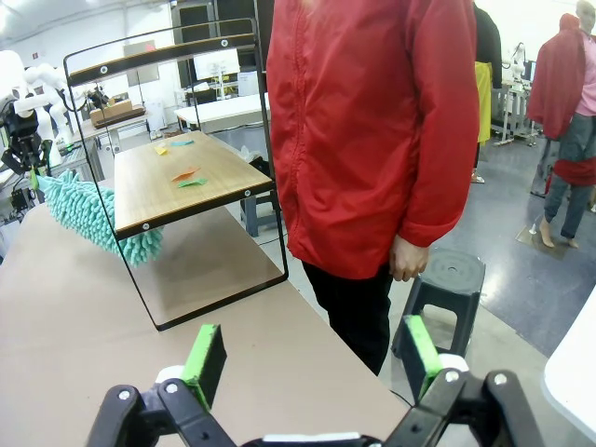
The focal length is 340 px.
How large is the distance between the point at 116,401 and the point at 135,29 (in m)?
6.806

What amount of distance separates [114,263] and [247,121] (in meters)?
1.370

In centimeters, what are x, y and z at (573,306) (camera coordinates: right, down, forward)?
(144.8, 39.1, 131.1)

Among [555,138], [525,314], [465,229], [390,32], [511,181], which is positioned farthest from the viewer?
[511,181]

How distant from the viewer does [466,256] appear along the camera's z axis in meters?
1.237

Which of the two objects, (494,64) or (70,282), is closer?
(70,282)

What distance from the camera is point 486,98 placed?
7.797ft

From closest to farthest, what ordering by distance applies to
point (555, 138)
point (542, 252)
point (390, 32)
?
point (390, 32), point (555, 138), point (542, 252)

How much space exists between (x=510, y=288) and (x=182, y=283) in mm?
1681

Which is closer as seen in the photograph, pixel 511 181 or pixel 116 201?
pixel 116 201

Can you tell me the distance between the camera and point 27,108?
1.586 feet

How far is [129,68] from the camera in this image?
27.5 cm

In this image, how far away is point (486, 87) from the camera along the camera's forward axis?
2252 millimetres

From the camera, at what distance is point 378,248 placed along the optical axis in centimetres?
58.1

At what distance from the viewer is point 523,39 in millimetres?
3590

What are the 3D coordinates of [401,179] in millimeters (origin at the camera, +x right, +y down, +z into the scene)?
(160, -84, 502)

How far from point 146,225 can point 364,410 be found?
1.032 ft

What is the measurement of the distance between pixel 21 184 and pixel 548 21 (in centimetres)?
629.3

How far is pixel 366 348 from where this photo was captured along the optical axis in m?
0.872

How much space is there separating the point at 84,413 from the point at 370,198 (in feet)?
1.689

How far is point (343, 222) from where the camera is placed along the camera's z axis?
0.560 m

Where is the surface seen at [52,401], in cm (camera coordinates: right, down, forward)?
(-32.2, 22.1, 31.1)
